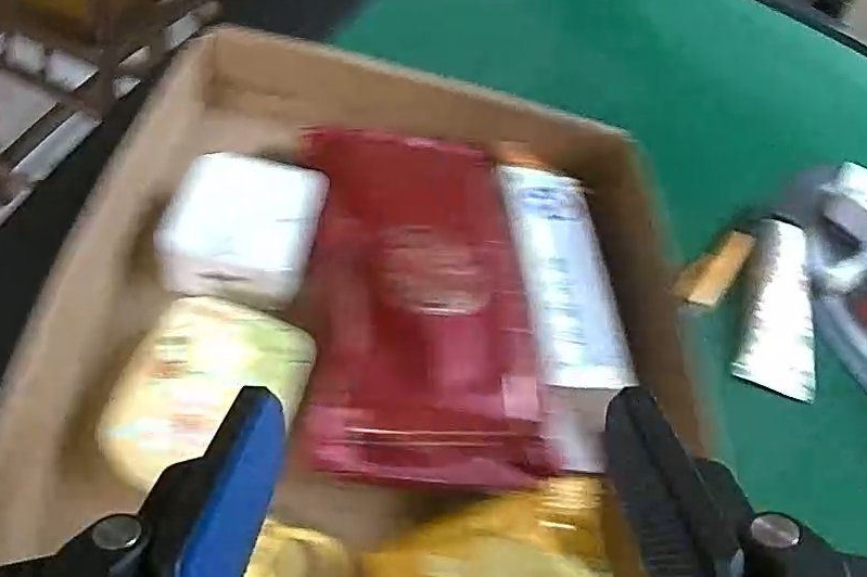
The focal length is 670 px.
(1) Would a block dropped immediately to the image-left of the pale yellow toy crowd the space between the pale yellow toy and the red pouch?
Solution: no
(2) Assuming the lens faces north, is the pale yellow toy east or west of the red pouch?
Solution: west
